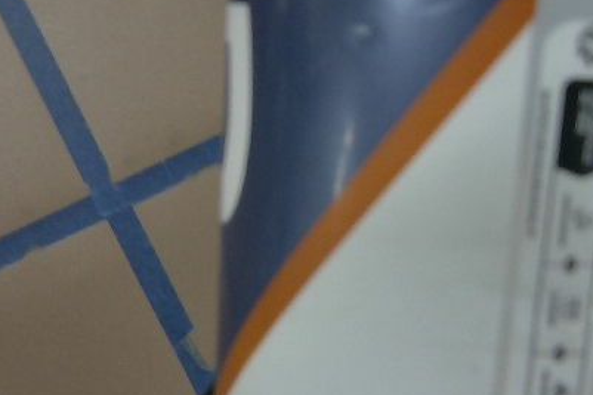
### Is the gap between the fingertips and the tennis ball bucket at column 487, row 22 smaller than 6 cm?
No

